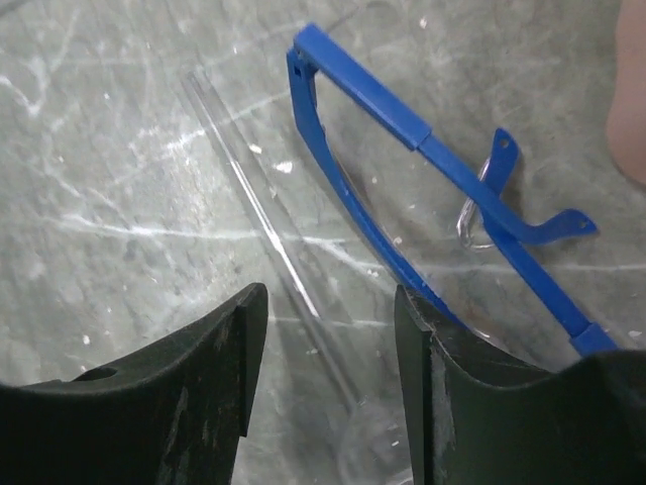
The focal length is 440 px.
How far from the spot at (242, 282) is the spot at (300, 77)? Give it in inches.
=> 3.0in
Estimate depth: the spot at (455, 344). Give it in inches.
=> 3.5in
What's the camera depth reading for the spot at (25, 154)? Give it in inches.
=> 7.1in
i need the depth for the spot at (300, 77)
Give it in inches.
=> 4.9in
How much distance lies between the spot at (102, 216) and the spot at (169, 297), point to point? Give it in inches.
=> 1.6in
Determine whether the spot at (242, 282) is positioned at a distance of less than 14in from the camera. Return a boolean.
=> true
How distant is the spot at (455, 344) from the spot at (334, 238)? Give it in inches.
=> 3.0in
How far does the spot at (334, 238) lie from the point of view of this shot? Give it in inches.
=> 6.2in
